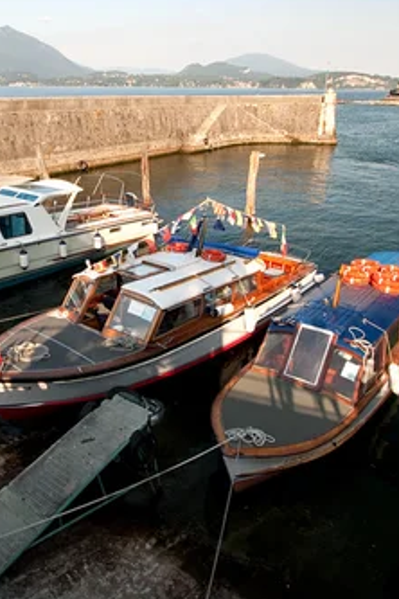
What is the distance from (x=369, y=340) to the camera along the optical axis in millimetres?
11434

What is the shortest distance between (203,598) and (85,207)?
17.1 meters

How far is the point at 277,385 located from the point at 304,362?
0.76 meters

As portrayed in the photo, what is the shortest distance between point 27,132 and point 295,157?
2577 centimetres

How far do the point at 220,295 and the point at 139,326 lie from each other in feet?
9.40

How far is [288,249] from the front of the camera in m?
22.2

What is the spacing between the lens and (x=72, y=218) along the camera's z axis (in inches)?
779

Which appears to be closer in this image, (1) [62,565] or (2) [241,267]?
(1) [62,565]

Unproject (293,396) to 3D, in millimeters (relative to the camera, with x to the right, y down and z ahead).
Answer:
(1840, 1884, 10362)

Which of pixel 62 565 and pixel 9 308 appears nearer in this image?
pixel 62 565

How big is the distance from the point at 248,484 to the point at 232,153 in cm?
4238

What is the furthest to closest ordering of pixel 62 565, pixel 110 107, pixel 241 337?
pixel 110 107 > pixel 241 337 > pixel 62 565

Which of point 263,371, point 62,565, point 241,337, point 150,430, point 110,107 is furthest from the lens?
point 110,107

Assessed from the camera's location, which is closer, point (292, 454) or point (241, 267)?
point (292, 454)

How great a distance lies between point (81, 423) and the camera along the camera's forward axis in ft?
28.9

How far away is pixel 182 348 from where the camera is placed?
12.1 m

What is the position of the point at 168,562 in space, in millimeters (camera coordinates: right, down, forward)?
(-512, 3867, 7695)

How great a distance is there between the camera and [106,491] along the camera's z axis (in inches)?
353

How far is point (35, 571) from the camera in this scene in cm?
697

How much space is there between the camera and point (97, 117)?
38.3m

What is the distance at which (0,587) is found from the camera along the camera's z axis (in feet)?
21.7

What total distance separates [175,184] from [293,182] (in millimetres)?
9082

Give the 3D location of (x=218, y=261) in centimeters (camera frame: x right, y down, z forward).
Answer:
(51, -117, 1449)
